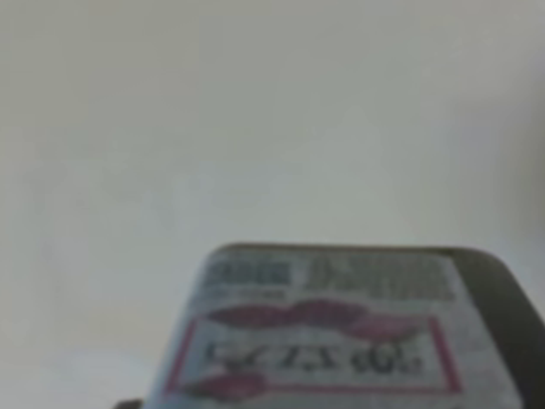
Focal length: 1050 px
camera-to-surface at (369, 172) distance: 274 millimetres
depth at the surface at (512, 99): 268 millimetres
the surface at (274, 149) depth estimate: 279 millimetres
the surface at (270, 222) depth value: 283 millimetres
